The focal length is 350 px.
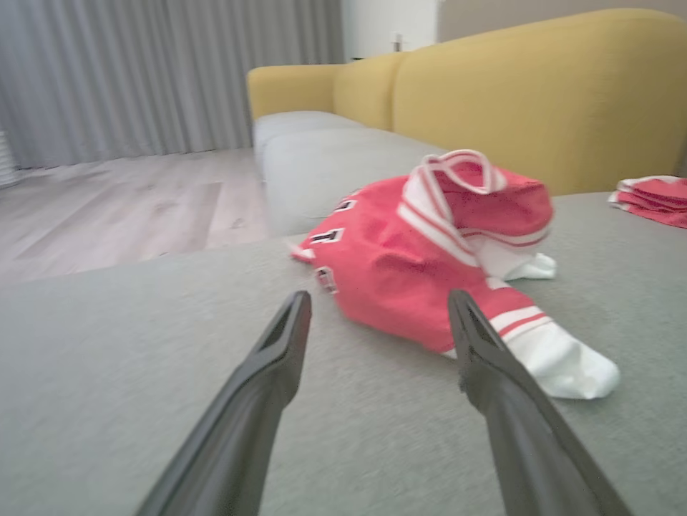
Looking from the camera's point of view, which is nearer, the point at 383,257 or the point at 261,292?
the point at 383,257

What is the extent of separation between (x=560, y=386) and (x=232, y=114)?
3.667m

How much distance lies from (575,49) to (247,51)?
3.189 meters

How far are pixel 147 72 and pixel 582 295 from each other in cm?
375.5

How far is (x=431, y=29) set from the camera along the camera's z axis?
1.742 m

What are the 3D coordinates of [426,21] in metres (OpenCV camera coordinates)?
(0.424, -1.217, 1.787)

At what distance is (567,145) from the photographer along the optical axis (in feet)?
2.269

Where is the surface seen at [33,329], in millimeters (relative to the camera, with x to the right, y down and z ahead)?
(-251, 58, 294)

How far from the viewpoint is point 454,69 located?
107.9cm

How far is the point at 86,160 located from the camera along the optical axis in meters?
3.257

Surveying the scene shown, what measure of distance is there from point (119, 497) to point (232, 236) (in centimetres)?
135.0

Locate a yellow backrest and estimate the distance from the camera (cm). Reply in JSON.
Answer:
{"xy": [549, 94], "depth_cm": 71.8}

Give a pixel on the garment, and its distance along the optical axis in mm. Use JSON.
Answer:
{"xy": [413, 266], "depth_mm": 217}

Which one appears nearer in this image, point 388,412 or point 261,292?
point 388,412

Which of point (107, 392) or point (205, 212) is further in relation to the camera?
point (205, 212)

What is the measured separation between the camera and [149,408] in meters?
0.206

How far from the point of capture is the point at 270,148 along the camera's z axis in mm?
1344

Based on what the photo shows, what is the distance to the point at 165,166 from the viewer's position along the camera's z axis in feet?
9.291

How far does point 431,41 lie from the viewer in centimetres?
175.6
